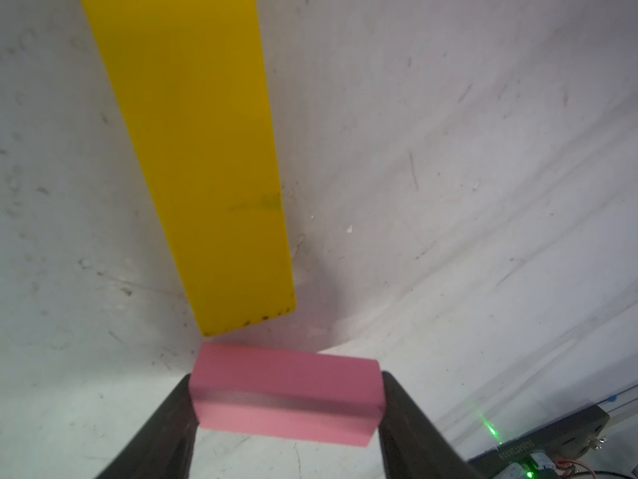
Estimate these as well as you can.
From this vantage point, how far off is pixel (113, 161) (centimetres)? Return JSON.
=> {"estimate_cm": 6.1}
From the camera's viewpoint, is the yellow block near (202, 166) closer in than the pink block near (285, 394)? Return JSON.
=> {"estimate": true}
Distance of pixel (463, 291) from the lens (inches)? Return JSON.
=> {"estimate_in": 5.3}
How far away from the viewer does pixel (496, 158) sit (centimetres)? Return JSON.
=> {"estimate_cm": 10.6}
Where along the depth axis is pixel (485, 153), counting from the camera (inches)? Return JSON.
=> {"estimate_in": 4.0}
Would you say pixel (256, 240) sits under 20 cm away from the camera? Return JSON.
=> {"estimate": true}
